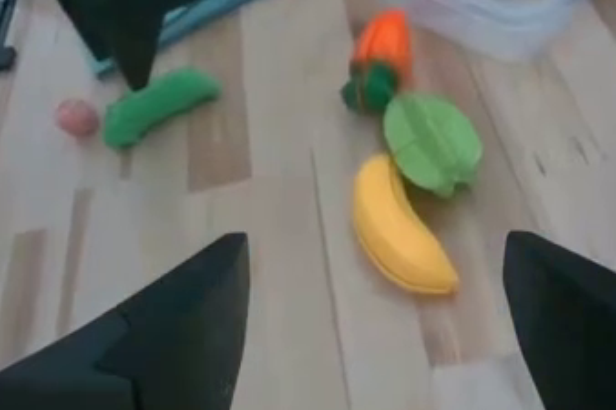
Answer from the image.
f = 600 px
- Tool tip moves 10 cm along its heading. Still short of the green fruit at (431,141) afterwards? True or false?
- true
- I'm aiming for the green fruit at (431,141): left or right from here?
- right
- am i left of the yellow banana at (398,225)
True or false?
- true
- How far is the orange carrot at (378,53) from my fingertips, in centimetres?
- roughly 29.9 cm
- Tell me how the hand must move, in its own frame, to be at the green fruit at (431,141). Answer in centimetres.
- right: 5.1 cm, down: 6.0 cm, forward: 23.1 cm
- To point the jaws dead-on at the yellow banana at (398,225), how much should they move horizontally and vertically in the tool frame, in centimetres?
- right: 3.0 cm, down: 9.6 cm
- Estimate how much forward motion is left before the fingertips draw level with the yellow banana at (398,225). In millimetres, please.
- roughly 196 mm
